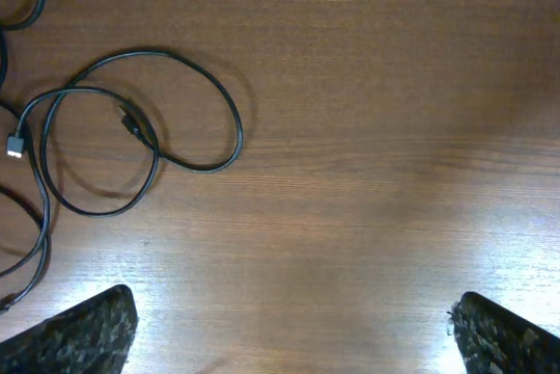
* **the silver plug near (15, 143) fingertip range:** 41.5 cm.
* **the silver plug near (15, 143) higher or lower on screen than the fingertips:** Higher.
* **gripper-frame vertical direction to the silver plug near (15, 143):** Down.
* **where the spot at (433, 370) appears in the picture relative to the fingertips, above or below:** Below.
